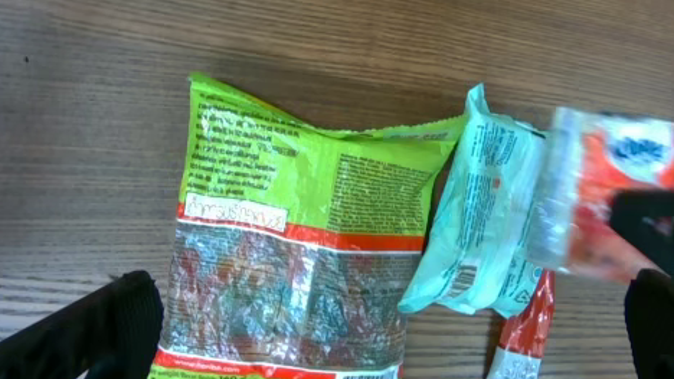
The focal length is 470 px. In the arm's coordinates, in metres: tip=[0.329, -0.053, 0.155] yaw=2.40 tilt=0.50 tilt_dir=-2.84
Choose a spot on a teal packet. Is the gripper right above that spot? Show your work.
Teal packet: at (475, 274)
Going straight down, the gripper lands at: (319, 189)
Offset right in the picture ≈ 0.082 m
Offset up in the picture ≈ -0.047 m
Picture right, in the arm's axes = (cos(yaw), sin(yaw)) = (cos(2.40), sin(2.40)) = (-0.737, 0.675)
Picture up, in the arm's axes = (-sin(yaw), cos(yaw)) = (-0.675, -0.737)
Move = offset right * picture right + offset up * picture up = 0.082 * (-0.737, 0.675) + (-0.047) * (-0.675, -0.737) = (-0.029, 0.090) m
New position = tip + move = (0.329, -0.053) + (-0.029, 0.090) = (0.300, 0.037) m
Length of the move = sqrt((-0.029)^2 + 0.090^2) = 0.095 m
Lined up (within 0.02 m)? 0.095 >= 0.02, so no
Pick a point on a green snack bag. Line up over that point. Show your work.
Green snack bag: at (303, 208)
Going straight down, the gripper lands at: (319, 189)
Offset right in the picture ≈ -0.007 m
Offset up in the picture ≈ -0.010 m
Picture right, in the arm's axes = (cos(yaw), sin(yaw)) = (cos(2.40), sin(2.40)) = (-0.737, 0.675)
Picture up, in the arm's axes = (-sin(yaw), cos(yaw)) = (-0.675, -0.737)
Move = offset right * picture right + offset up * picture up = -0.007 * (-0.737, 0.675) + (-0.010) * (-0.675, -0.737) = (0.012, 0.003) m
New position = tip + move = (0.329, -0.053) + (0.012, 0.003) = (0.341, -0.050) m
Length of the move = sqrt(0.012^2 + 0.003^2) = 0.012 m
Lined up before moving (within 0.02 m)? 0.012 < 0.02, so yes
